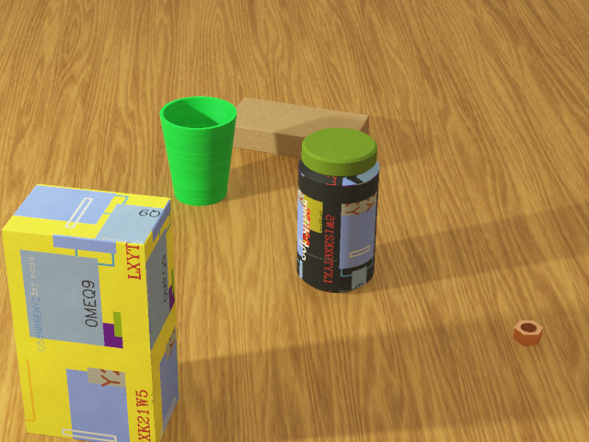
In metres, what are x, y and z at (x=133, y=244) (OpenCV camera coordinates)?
(-0.099, 0.014, 0.769)

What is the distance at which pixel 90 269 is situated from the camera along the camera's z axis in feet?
2.574

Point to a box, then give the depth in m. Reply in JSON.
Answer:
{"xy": [286, 125], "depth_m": 1.232}

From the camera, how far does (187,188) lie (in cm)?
113.2

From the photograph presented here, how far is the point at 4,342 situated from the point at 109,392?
161mm

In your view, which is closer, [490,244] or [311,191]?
[311,191]

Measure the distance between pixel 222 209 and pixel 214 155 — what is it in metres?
0.054

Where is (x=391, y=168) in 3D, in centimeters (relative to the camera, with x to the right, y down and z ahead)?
(9.4, -5.0, 120.8)

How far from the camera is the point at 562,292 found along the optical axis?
1025mm

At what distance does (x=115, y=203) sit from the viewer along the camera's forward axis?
812mm

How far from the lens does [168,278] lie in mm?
835

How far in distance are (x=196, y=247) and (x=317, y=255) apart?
130 millimetres

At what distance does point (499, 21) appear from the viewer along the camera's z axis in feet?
5.072

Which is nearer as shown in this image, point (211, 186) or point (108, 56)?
point (211, 186)

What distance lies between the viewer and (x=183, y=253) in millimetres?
1070

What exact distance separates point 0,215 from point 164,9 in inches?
20.67

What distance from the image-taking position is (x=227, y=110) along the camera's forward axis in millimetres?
1138
